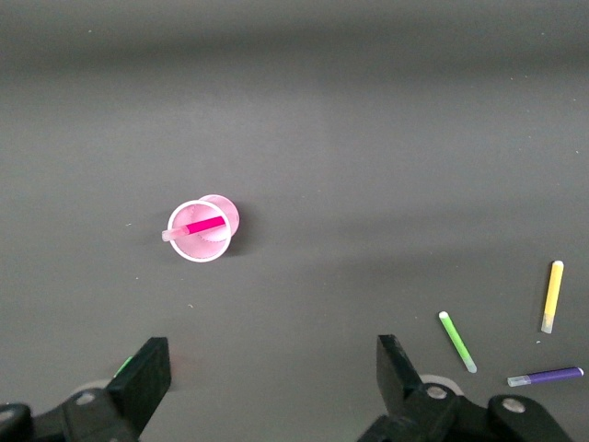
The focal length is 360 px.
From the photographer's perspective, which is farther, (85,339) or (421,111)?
(85,339)

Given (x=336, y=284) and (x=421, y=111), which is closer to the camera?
(x=421, y=111)

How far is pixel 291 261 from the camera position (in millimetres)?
616

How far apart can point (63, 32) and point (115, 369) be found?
22.72 inches

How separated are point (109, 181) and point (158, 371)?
533 millimetres

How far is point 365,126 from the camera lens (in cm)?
56.9

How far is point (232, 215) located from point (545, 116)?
0.522 meters

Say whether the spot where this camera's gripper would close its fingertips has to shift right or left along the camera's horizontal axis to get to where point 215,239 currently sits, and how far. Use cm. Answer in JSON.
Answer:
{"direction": "left", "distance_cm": 12.4}

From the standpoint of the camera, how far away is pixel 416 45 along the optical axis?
544 mm

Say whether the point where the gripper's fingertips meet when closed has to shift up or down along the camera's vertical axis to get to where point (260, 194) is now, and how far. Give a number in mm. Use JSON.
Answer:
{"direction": "up", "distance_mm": 112}

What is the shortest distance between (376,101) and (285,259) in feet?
0.974

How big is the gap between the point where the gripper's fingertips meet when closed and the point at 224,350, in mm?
529

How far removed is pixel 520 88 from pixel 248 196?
0.464 m

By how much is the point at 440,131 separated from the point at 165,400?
689mm

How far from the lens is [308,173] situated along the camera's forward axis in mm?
585

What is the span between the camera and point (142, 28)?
541 mm

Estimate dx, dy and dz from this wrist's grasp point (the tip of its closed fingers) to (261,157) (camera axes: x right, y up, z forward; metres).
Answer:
(-0.047, 0.171, 0.416)

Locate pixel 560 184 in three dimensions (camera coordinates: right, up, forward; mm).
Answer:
(436, 67, 585)

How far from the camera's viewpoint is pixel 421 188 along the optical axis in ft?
1.931

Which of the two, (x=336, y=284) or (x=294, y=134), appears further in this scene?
(x=336, y=284)

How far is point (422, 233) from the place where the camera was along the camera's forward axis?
60.4 centimetres

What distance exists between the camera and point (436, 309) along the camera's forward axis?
0.632 metres

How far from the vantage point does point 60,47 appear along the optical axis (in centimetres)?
54.7

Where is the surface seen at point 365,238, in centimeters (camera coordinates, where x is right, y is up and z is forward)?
(11.6, -2.4, 60.7)

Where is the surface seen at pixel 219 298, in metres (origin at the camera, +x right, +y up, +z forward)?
(-0.138, -0.131, 0.631)
